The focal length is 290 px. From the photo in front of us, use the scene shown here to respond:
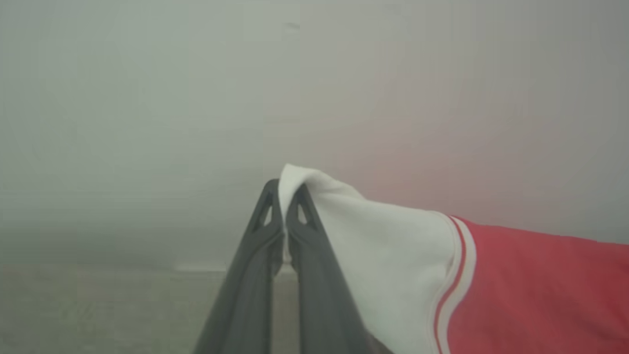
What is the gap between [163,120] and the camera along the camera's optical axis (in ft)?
0.935

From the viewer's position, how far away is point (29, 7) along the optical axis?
217mm

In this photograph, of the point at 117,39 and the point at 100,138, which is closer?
the point at 117,39

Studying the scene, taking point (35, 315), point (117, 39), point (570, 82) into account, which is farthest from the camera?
point (570, 82)

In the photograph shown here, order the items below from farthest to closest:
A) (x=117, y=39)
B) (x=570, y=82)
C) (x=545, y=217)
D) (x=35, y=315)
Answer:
(x=545, y=217), (x=570, y=82), (x=117, y=39), (x=35, y=315)

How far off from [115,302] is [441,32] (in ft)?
1.087

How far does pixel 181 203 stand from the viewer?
1.114 ft

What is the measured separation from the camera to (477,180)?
0.343 m

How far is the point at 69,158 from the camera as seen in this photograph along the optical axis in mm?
305

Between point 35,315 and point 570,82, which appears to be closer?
point 35,315

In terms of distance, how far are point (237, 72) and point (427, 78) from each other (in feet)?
0.587

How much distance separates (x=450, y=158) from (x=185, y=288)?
29.0 cm

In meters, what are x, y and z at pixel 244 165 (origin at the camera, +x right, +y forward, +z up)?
(-0.079, 0.319, 0.013)

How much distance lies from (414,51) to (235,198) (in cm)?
24.7

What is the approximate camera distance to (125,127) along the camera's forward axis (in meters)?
0.287

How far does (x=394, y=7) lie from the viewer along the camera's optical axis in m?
0.236

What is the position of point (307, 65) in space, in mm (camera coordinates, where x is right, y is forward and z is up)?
(-6, 259, 103)

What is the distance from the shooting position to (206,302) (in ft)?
0.660

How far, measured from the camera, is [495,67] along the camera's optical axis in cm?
26.7

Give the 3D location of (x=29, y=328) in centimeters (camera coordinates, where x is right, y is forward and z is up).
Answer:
(-17.6, 16.1, -9.5)

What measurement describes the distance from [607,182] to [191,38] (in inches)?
19.74

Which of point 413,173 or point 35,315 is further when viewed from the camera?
point 413,173

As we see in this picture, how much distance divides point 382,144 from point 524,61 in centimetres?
14.8
